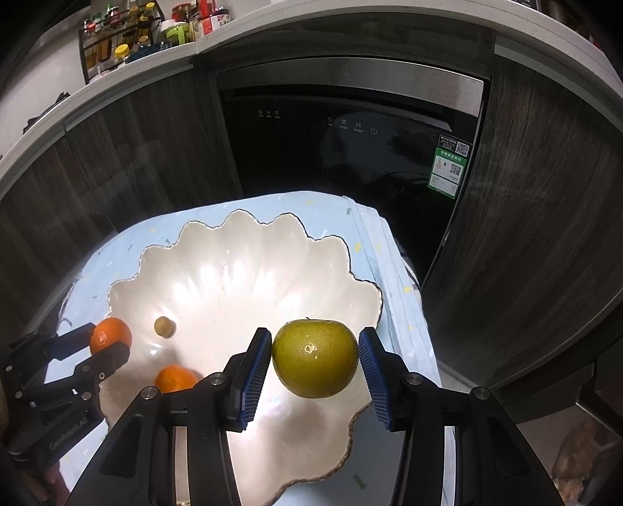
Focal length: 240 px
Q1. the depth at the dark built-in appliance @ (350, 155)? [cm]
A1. It's about 36.0cm away.

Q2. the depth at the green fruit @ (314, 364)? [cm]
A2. It's about 9.9cm away.

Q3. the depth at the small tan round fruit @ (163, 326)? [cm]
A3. It's about 21.5cm away.

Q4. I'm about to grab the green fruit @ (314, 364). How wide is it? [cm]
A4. 4.1cm

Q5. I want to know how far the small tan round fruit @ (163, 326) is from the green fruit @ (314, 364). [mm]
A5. My estimate is 202mm.

